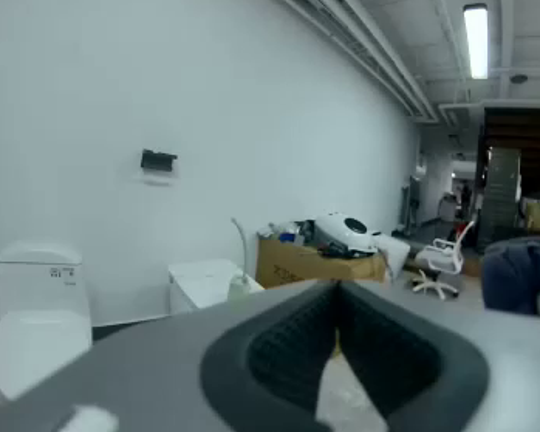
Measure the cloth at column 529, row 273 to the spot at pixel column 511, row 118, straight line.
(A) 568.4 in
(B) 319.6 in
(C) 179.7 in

(C) 179.7 in

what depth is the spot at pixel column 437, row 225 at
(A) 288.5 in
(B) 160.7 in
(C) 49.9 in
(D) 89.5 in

(B) 160.7 in

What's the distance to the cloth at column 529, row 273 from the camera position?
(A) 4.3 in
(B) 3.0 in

(A) 4.3 in

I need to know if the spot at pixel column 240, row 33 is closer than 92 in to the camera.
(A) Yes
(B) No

(A) Yes

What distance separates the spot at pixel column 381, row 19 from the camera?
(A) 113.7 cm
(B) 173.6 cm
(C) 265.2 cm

(B) 173.6 cm

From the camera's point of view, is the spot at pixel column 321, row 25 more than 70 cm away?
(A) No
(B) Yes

(B) Yes

